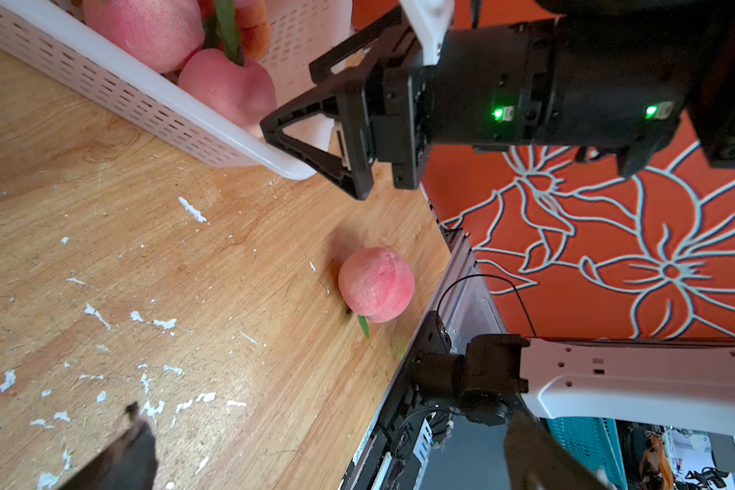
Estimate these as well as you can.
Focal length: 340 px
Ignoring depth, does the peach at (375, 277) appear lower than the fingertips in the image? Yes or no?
No.
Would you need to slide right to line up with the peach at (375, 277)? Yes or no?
Yes
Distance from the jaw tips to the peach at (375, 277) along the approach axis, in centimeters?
Approx. 24.5 centimeters.
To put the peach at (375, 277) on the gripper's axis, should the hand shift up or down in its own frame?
Down.
